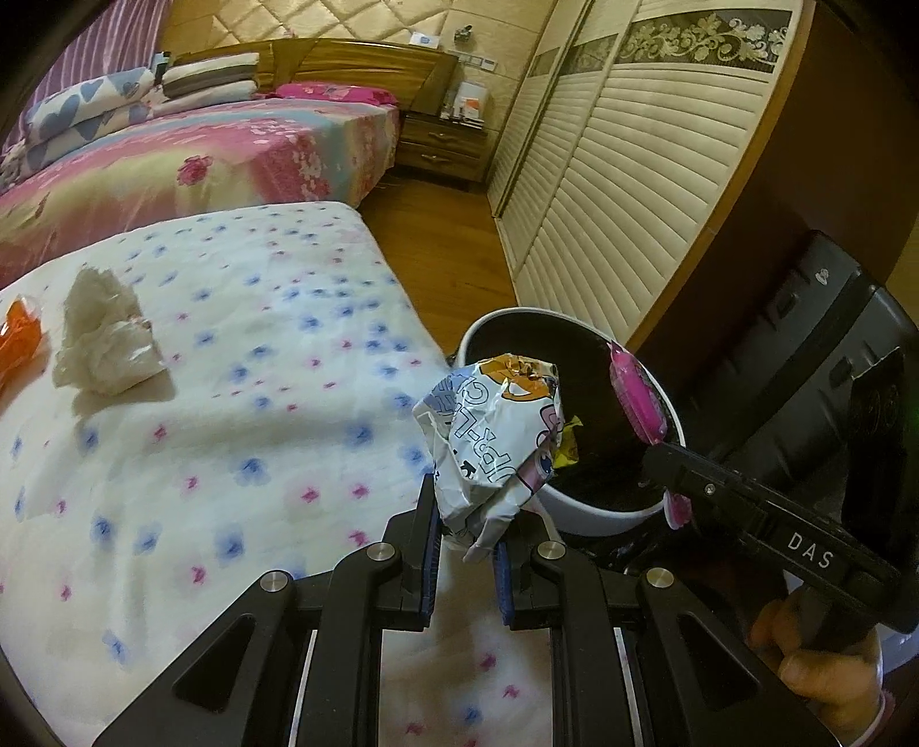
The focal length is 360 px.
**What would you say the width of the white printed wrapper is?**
The white printed wrapper measures 36 mm across.

